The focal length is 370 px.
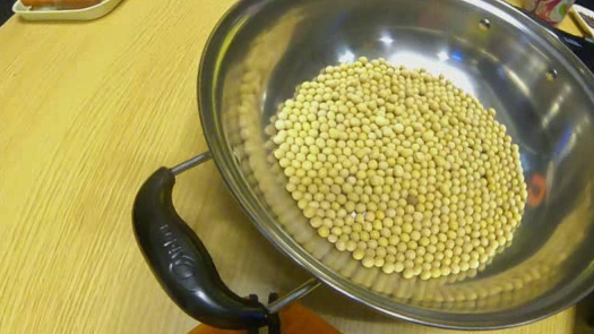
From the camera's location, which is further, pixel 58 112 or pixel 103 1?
pixel 103 1

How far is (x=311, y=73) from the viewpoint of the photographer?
24.9 centimetres

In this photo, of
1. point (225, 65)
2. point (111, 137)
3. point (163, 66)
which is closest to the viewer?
point (225, 65)

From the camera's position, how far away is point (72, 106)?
8.82 inches

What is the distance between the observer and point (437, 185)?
0.217 meters

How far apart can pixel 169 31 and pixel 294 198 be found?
205 millimetres

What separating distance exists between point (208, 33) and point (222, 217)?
18.7 centimetres

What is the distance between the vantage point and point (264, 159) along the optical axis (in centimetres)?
20.2

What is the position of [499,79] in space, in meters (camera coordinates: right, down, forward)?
(0.162, -0.075, 0.247)

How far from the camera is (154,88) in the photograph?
24.1 centimetres

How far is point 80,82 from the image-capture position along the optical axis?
23.8 centimetres

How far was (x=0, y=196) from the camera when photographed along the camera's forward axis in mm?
177

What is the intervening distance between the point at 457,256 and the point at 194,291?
151 mm

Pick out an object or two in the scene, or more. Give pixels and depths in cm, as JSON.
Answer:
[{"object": "grained light-wood table", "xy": [3, 188], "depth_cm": 18.1}, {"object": "pale rectangular tray", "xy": [102, 7], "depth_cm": 27.1}]

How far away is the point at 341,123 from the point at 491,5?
0.536 ft

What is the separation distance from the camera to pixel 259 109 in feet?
0.707

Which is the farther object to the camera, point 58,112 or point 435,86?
point 435,86

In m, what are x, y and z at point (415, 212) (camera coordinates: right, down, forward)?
(0.071, 0.031, 0.206)
